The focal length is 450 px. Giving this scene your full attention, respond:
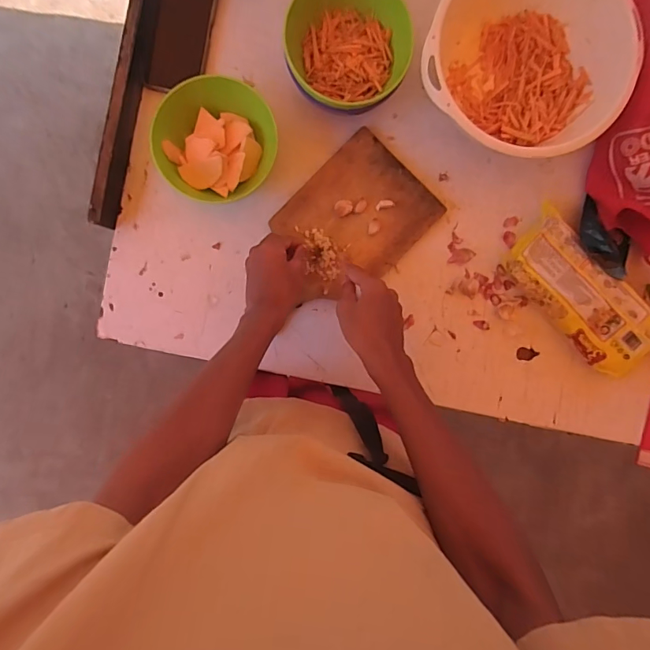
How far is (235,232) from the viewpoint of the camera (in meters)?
0.619

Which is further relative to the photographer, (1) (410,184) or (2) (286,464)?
(1) (410,184)

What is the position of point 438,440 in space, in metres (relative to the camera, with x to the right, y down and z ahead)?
(0.108, 0.109, 0.426)

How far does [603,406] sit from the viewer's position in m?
0.639

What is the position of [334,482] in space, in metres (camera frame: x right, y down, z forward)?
(0.008, 0.129, 0.370)

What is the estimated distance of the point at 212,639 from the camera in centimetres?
22.7

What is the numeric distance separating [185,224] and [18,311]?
103.9cm

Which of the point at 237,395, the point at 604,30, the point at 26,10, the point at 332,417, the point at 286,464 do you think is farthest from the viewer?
the point at 26,10

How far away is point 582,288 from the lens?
0.582 meters

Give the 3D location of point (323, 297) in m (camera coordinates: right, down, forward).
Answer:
(-0.002, -0.039, 0.622)

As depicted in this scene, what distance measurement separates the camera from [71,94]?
1.373m

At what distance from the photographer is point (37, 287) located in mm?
1351

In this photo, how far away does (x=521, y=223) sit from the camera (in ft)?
2.051

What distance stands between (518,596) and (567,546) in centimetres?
141.8

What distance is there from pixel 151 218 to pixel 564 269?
1.835 ft

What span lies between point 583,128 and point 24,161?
148.5cm

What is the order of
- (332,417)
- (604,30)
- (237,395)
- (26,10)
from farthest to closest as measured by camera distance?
(26,10), (604,30), (332,417), (237,395)

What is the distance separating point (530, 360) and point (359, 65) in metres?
0.456

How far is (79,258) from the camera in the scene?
54.48 inches

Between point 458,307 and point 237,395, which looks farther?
point 458,307

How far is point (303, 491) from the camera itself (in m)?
0.352

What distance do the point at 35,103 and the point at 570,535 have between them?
2.184m

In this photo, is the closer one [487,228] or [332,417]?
[332,417]
